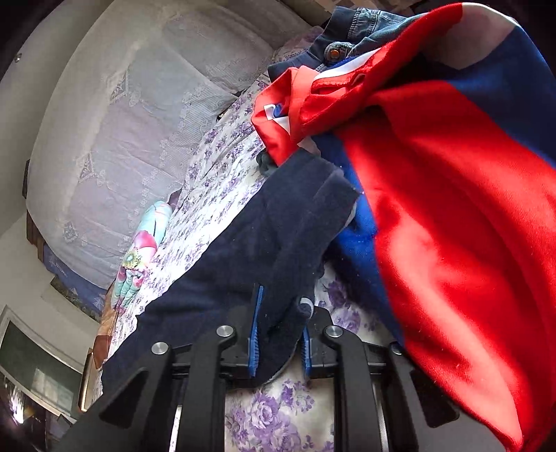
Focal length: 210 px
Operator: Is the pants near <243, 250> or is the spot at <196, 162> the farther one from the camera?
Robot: The spot at <196, 162>.
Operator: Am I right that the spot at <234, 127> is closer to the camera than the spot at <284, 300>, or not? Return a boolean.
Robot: False
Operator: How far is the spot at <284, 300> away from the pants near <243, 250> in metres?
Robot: 0.086m.
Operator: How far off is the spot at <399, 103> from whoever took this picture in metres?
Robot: 0.077m.
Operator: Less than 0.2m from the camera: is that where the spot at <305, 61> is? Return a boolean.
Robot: False
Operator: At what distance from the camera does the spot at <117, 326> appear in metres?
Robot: 0.693m.
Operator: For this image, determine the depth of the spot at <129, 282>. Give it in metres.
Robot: 0.659m.
